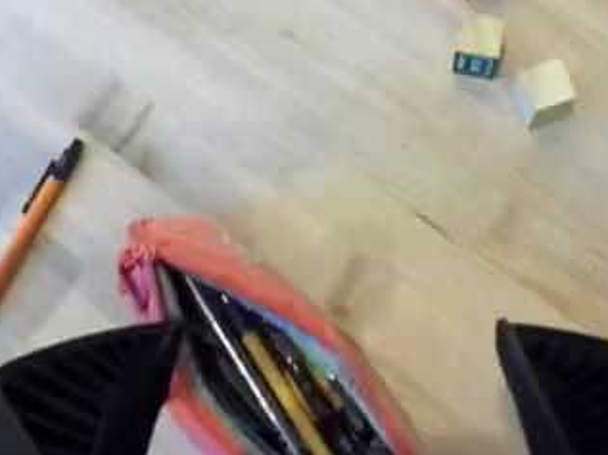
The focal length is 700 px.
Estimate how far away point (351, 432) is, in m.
0.408
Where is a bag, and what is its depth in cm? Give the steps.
Pixel: (279, 404)
Edge pixels: (190, 435), (318, 307)
Span in the image = √((318 - 190)² + (435 - 307)²) = 181 px
Actual span ≈ 9.8 cm
Distance = focal length · actual span / span in the image = 700 · 9.8 / 181 = 37.9 cm
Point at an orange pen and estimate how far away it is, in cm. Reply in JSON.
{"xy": [37, 208], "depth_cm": 48.8}
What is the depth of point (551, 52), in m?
0.491
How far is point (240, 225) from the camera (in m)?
0.480
